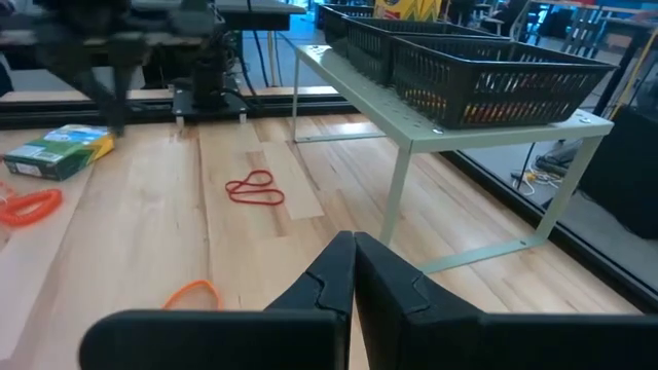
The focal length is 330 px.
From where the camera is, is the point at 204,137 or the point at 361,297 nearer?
the point at 361,297

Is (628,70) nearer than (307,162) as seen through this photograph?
No

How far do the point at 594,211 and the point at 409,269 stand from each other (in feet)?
8.435

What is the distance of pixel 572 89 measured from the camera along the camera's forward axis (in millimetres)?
266

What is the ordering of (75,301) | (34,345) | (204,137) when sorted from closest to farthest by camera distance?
(34,345) < (75,301) < (204,137)

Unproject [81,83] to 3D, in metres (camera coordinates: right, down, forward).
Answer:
(-0.192, -0.082, 0.259)

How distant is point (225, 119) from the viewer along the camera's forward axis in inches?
23.96

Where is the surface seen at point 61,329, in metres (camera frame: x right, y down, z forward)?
(-0.204, 0.109, 0.254)

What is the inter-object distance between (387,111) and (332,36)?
229 millimetres

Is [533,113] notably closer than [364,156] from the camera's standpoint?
Yes

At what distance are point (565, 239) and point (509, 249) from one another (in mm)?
69

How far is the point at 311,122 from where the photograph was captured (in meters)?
0.639

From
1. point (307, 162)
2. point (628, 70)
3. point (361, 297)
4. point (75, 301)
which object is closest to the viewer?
point (361, 297)

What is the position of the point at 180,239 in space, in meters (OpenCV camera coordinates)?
(-0.152, 0.055, 0.346)

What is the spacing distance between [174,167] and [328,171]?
217 mm

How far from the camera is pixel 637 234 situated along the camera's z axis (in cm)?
188.6

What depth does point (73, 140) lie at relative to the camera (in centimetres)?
44.6

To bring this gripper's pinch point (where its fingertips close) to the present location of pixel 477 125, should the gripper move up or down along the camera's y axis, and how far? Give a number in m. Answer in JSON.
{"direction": "up", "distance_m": 0.067}

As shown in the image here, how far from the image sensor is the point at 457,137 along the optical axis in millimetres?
254

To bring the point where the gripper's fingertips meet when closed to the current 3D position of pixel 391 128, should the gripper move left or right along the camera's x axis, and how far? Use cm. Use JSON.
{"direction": "right", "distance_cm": 4.1}

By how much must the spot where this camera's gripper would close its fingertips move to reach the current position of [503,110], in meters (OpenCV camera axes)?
(0.128, -0.079, 0.150)

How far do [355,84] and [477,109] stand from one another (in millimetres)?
135

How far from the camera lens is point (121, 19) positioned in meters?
0.263

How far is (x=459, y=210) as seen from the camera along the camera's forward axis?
0.439 m

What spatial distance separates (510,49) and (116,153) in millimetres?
522

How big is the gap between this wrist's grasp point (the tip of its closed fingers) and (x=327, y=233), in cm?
27.0

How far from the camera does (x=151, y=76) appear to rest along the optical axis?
86.6 centimetres
